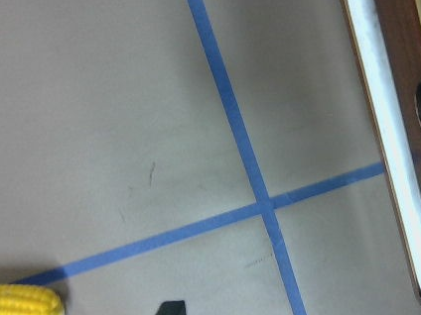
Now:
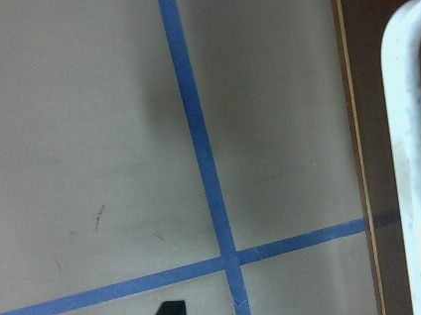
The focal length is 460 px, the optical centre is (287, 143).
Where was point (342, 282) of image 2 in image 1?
[367, 221]
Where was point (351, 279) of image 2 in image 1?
[376, 218]
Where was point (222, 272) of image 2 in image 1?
[259, 216]
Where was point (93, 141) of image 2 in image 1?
[140, 109]
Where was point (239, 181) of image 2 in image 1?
[266, 135]
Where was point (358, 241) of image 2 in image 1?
[378, 182]
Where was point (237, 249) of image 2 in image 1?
[270, 195]
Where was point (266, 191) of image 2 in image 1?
[290, 142]
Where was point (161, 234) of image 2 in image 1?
[203, 185]
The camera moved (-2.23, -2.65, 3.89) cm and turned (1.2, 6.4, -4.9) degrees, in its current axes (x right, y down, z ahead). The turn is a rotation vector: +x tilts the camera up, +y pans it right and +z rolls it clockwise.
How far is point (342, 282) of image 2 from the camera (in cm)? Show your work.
Match in image 1: (367, 221)
Lens distortion: small
Corrected for the turn = (367, 221) rotated by (-1.2, -6.4, 4.9) degrees = (308, 234)
Disparity in y = 234 - 282 = -48 px
Pixels from centre = 234 - 143 = 91 px
Depth = (focal length × move down - pixels from centre × move ahead) / disparity = (460 × (-2.65) - 91 × 3.89) / (-48) = (-1219 - 353.99) / (-48) = -1572.99 / (-48) = 32.8 cm
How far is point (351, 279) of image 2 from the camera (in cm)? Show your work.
Match in image 1: (376, 218)
Lens distortion: small
Corrected for the turn = (376, 218) rotated by (-1.2, -6.4, 4.9) degrees = (317, 232)
Disparity in y = 232 - 279 = -47 px
Pixels from centre = 232 - 143 = 89 px
Depth = (focal length × move down - pixels from centre × move ahead) / disparity = (460 × (-2.65) - 89 × 3.89) / (-47) = (-1219 - 346.21) / (-47) = -1565.21 / (-47) = 33.3 cm
